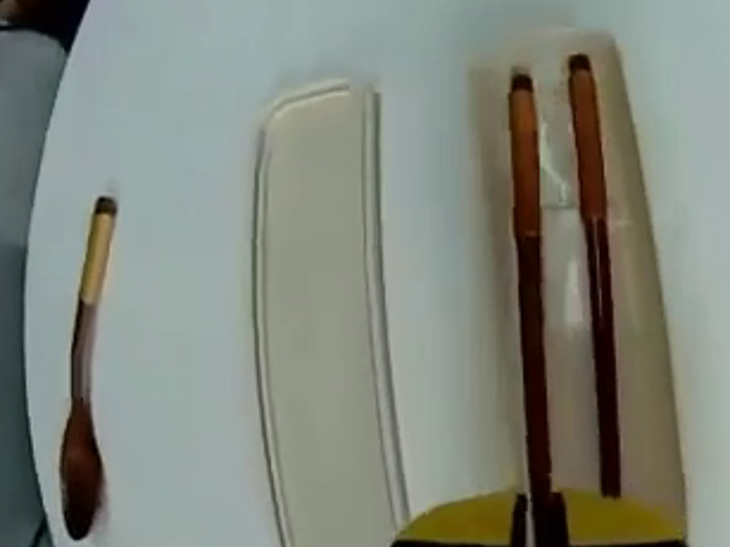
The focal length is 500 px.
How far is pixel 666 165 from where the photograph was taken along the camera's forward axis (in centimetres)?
14.4

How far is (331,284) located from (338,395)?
40mm

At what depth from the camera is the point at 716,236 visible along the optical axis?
0.13 meters

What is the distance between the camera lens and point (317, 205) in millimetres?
196

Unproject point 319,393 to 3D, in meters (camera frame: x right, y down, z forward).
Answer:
(-0.018, 0.043, 0.182)

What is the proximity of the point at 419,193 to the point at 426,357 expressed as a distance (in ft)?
0.19

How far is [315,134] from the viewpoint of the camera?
0.20 metres

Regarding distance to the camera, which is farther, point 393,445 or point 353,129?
point 353,129

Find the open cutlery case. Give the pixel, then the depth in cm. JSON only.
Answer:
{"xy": [645, 260], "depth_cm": 14.0}

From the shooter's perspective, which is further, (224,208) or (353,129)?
(224,208)

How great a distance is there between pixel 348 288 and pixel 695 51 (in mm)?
158

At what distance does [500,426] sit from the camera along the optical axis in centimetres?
15.3

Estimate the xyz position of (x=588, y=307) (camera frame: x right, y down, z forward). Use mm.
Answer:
(68, 11, 144)

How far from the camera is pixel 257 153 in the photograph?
0.707ft

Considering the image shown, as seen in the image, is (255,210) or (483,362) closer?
(483,362)

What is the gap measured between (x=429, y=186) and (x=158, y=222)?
14.1 cm

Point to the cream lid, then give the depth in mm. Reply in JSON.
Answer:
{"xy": [326, 331], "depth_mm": 185}

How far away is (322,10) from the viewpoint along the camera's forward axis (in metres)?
0.22

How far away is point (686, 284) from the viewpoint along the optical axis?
0.445 ft

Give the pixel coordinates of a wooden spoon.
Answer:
[84, 403]
